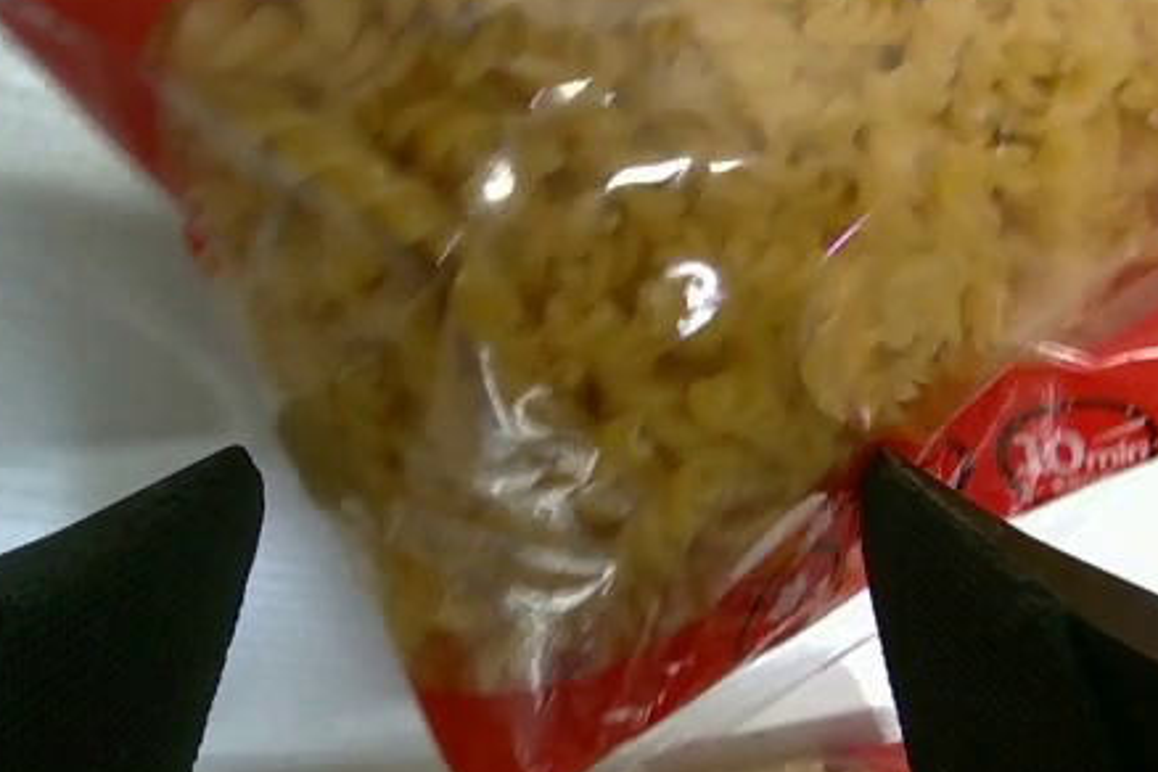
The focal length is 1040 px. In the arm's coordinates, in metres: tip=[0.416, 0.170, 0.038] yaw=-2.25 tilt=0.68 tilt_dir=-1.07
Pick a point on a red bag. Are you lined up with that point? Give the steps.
Red bag: pixel (728, 183)
Going straight down, the gripper lands at: (552, 466)
Offset right in the picture ≈ 0.014 m
Offset up in the picture ≈ 0.043 m
Picture right, in the arm's axes = (cos(yaw), sin(yaw)) = (cos(-2.25), sin(-2.25)) = (-0.628, -0.778)
Picture up, in the arm's axes = (-sin(yaw), cos(yaw)) = (0.778, -0.628)
Move = offset right × picture right + offset up × picture up = 0.014 × (-0.628, -0.778) + 0.043 × (0.778, -0.628) = (0.025, -0.038) m
Target = tip + move = (0.416, 0.170) + (0.025, -0.038) = (0.441, 0.132) m
Distance to move = √(0.025² + (-0.038)²) = 0.045 m
Lined up (within 0.02 m)? 0.045 ≥ 0.02, so no
